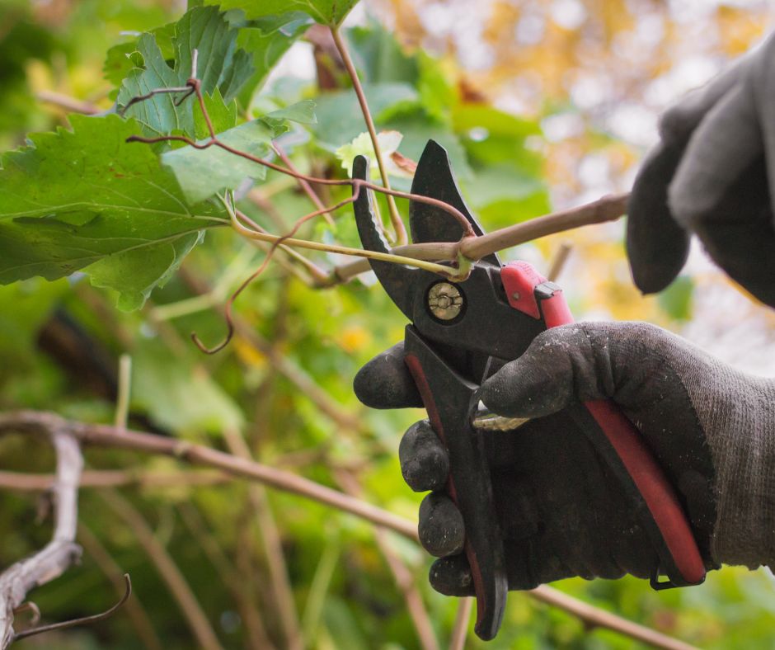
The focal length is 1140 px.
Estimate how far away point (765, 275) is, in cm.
40.0
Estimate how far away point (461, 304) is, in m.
0.46
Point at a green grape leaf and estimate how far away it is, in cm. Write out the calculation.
Position in the image: (231, 165)
Edge pixels: (180, 185), (313, 107)
Apparent span = sqrt((313 - 180)**2 + (185 - 107)**2) = 154 px
True span ~ 5.4 cm
Depth = focal length * true span / apparent span = 1140 * 5.4 / 154 = 40.0 cm
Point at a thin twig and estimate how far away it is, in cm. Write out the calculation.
Position in the image: (277, 167)
Edge pixels: (126, 105), (472, 229)
Apparent span = sqrt((472 - 126)**2 + (229 - 105)**2) = 368 px
True span ~ 14.0 cm
Depth = focal length * true span / apparent span = 1140 * 14.0 / 368 = 43.4 cm
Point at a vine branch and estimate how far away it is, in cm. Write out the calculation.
Position in the image: (372, 133)
Edge pixels: (335, 27), (405, 242)
Apparent span = sqrt((405 - 335)**2 + (242 - 27)**2) = 226 px
True span ~ 9.6 cm
Depth = focal length * true span / apparent span = 1140 * 9.6 / 226 = 48.4 cm
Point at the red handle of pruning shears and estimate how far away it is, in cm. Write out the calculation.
Position in the image: (617, 442)
Edge pixels: (519, 261), (697, 583)
Apparent span = sqrt((697 - 519)**2 + (583 - 261)**2) = 368 px
True span ~ 14.4 cm
Depth = focal length * true span / apparent span = 1140 * 14.4 / 368 = 44.6 cm
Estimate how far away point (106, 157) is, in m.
0.42
